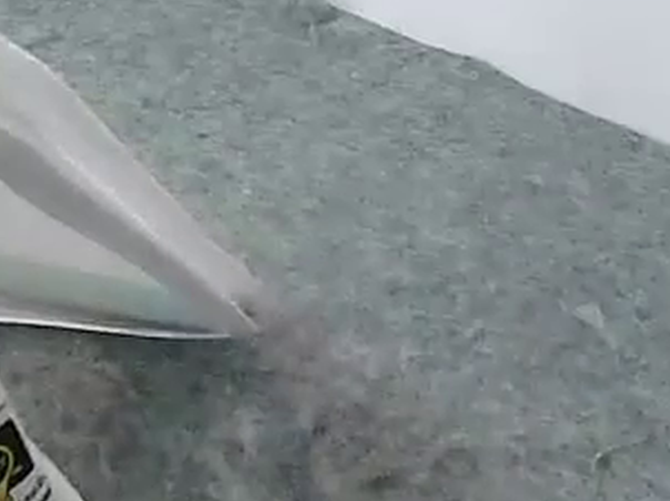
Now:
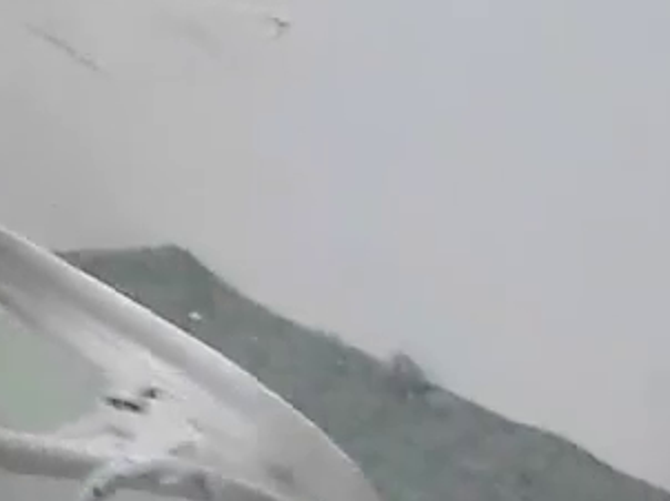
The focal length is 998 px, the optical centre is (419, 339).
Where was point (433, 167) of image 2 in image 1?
out of view
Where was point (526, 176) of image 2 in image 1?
out of view
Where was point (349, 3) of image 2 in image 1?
out of view
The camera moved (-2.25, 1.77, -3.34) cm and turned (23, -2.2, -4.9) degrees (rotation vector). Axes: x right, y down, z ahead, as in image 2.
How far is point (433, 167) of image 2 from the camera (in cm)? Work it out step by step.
In image 1: out of view, so can't triangulate
Depth by eye ≈ 54.8 cm
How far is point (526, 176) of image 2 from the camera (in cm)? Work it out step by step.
In image 1: out of view, so can't triangulate
Depth by eye ≈ 50.7 cm
